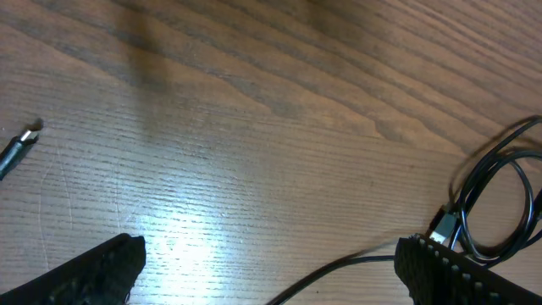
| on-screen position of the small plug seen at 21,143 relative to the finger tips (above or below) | above |
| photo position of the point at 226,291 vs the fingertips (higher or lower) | lower |
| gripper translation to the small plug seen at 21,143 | left: 128 mm, then up: 15 mm, then forward: 56 mm |
